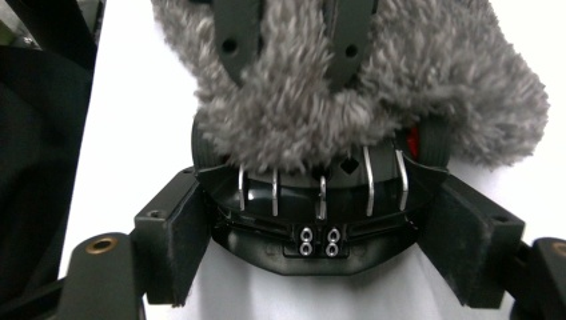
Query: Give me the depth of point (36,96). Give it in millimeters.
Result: Maybe 219 millimeters.
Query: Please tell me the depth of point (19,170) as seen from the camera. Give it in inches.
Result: 6.4 inches from the camera.
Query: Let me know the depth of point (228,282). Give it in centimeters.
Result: It's roughly 9.9 centimeters from the lens.
